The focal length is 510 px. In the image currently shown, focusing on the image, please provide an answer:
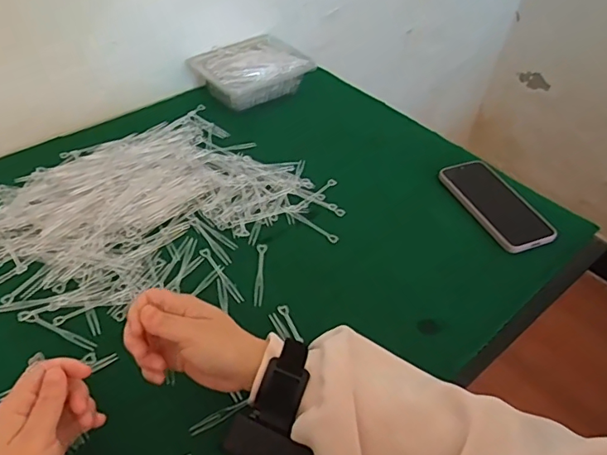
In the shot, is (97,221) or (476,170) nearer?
(97,221)

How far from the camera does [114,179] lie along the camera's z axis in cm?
63.8

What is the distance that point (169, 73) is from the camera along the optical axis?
83.8 cm

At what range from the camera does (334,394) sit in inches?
15.85

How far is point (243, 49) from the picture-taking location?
2.760ft

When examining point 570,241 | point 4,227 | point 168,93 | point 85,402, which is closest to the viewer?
point 85,402

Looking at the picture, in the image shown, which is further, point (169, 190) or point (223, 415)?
point (169, 190)

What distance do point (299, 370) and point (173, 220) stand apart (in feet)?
0.933

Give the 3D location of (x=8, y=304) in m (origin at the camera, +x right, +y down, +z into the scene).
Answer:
(-0.308, 0.079, 0.523)

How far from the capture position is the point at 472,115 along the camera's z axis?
1584mm

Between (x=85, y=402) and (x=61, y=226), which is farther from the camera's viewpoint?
(x=61, y=226)

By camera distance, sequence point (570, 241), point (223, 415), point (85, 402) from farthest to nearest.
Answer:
1. point (570, 241)
2. point (223, 415)
3. point (85, 402)

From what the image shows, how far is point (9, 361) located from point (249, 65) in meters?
0.517

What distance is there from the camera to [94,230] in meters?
0.589

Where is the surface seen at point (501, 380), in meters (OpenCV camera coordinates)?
(0.490, 0.380, 1.324)

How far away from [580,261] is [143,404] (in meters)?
0.538

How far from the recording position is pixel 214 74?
773 mm

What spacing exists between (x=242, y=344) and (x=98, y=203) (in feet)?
0.988

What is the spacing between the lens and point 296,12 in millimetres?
973

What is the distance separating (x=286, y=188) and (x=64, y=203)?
0.913ft

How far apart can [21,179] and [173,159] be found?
0.641 feet

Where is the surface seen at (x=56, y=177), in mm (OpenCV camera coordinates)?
(-316, -64, 635)

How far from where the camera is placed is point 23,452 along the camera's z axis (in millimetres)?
354
